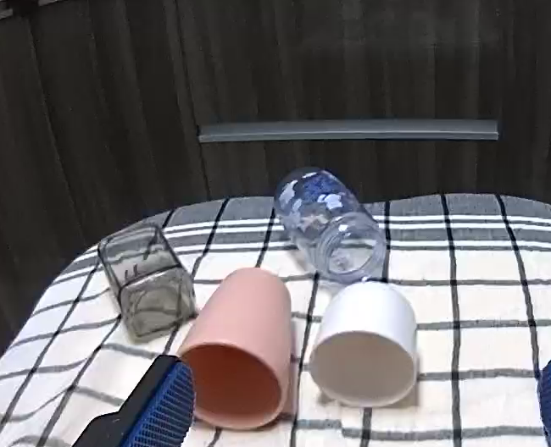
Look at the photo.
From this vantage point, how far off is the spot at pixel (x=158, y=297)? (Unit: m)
0.407 meters.
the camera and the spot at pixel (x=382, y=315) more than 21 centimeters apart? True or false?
True.
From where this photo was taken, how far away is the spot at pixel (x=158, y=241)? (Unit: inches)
17.5 inches.
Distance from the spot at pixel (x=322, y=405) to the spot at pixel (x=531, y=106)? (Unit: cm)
72.9 centimeters.
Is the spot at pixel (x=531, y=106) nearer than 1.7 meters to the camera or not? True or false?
True.
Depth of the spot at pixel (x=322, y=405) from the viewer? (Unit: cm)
33.1 centimeters.
